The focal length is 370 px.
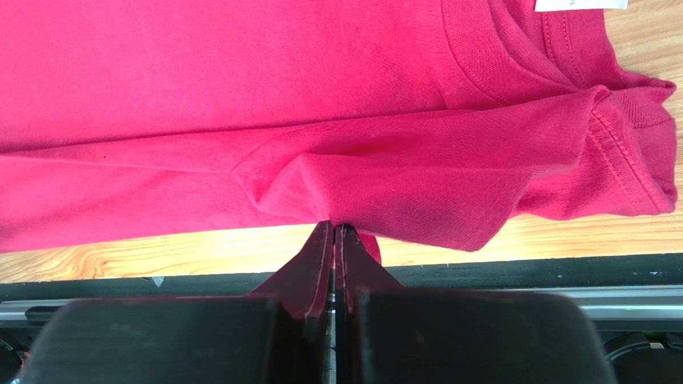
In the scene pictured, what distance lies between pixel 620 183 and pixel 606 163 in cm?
1.2

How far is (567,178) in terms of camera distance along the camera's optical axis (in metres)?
0.19

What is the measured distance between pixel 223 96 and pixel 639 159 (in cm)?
23.1

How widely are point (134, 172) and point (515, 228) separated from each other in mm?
278

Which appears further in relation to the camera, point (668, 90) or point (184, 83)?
point (184, 83)

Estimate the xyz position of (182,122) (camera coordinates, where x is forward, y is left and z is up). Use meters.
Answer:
(0.254, 0.111, 0.048)

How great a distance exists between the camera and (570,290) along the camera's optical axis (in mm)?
262

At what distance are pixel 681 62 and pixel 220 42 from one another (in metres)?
0.25

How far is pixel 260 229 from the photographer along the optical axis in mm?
282

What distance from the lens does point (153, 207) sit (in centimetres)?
29.2

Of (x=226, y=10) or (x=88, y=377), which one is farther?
(x=226, y=10)

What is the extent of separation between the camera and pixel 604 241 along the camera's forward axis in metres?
0.23

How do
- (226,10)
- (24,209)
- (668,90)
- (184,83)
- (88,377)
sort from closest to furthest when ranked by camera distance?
(88,377), (668,90), (226,10), (184,83), (24,209)

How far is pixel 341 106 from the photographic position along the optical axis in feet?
0.74

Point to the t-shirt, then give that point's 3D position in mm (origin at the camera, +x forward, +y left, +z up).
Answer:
(230, 70), at (231, 70, 77)

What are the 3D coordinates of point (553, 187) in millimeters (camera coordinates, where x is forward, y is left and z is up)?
(198, -113, 2)

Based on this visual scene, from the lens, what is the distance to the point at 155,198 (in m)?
0.29

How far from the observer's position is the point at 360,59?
212mm
